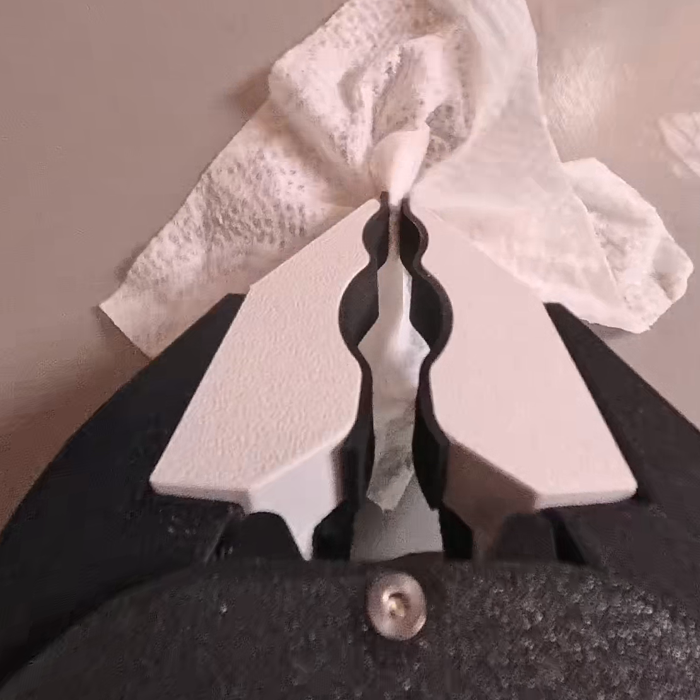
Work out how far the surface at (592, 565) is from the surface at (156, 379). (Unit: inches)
2.5 inches
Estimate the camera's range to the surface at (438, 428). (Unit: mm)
74 millimeters
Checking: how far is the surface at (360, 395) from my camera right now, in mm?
79 millimeters
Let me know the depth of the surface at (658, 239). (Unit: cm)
13.7 centimeters
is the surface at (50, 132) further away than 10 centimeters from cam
Yes
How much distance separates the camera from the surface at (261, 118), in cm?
14.8 centimeters
